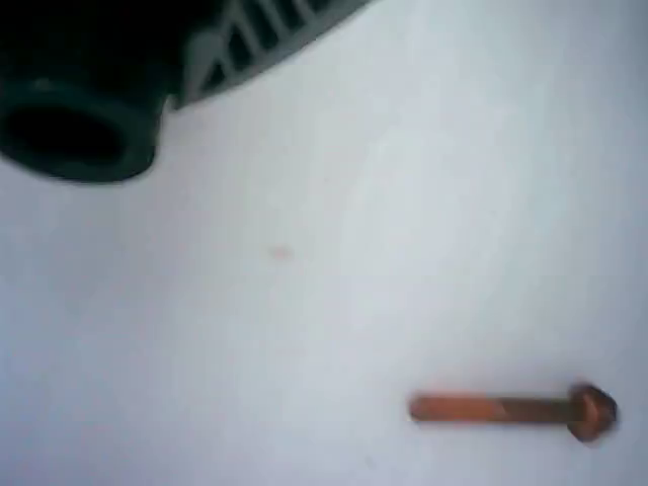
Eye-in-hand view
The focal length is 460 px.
(1) Give me the range from the camera to pixel 544,425. I need it in inches. Format: JSON
Solution: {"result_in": 8.7}
